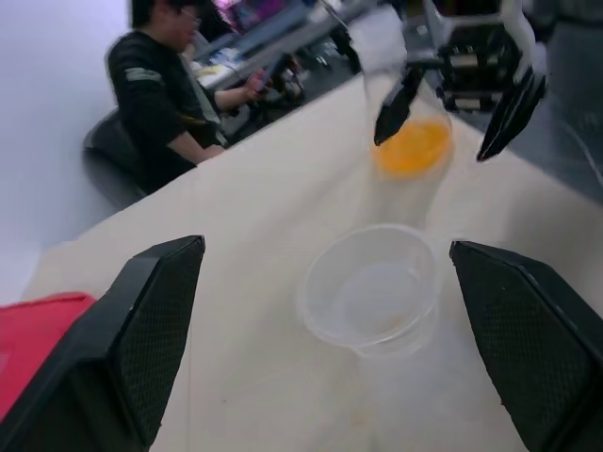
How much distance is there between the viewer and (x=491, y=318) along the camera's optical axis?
3.18 inches

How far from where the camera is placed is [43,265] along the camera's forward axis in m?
0.768

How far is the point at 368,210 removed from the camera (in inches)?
16.35

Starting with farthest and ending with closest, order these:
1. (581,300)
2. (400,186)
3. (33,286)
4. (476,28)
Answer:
1. (33,286)
2. (400,186)
3. (476,28)
4. (581,300)

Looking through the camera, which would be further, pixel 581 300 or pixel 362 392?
pixel 362 392

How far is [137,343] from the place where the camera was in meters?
0.062

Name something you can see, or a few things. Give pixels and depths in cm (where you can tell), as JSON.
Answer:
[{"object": "clear funnel", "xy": [371, 287]}, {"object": "orange liquid", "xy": [412, 149]}, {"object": "person", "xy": [160, 89], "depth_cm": 93.6}]

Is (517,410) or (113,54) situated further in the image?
(113,54)

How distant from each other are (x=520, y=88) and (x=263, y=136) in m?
0.527

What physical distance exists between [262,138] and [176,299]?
0.662m

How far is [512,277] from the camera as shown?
7.4cm

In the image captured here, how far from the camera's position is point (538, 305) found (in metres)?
0.066

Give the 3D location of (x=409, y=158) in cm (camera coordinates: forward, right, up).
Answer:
(43.1, 12.6, 8.1)

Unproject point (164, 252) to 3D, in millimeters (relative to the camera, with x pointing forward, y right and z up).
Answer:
(79, -29, -5)

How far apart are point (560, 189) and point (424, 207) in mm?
117

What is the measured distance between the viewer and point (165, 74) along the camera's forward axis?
1.043 m

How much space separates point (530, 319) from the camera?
6.8 centimetres

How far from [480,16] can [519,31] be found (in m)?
0.026
